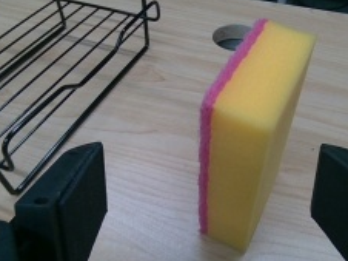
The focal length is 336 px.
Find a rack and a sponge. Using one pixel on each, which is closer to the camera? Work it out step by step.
Rack: at (2, 85), depth ≈ 31.0 cm
Sponge: at (251, 132), depth ≈ 12.3 cm
Compare the depths: 12.3 < 31.0
Closer to the camera: sponge
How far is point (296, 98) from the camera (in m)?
0.15
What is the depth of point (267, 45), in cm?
14.5
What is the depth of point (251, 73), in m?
0.13
